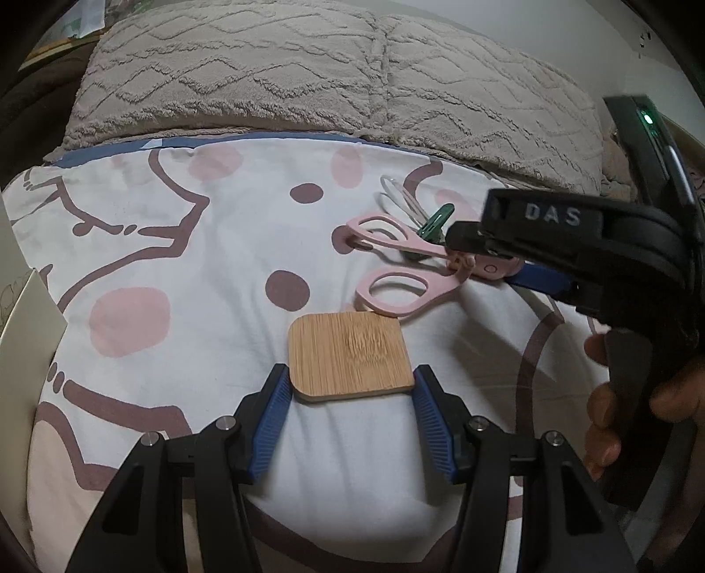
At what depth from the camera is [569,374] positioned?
0.432 feet

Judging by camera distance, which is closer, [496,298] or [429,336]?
[429,336]

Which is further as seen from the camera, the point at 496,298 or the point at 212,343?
the point at 496,298

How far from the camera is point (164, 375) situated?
0.10 m

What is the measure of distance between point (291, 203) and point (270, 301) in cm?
8.6

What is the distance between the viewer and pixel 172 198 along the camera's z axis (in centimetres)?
17.6

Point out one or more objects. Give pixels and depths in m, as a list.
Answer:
- wooden coaster [350, 356]: 0.115 m

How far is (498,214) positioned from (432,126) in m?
0.43

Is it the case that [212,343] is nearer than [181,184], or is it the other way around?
[212,343]

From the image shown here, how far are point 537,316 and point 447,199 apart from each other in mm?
124

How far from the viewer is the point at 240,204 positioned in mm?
176

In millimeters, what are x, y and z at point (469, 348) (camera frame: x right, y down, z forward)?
(63, 24, 132)

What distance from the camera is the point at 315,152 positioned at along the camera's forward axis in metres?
0.20

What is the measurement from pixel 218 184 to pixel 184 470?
20.3 centimetres

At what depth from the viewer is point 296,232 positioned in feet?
0.54

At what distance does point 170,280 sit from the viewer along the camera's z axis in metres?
0.13

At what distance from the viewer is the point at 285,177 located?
194 millimetres

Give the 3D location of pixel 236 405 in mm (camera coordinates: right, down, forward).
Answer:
(-45, 41, 96)
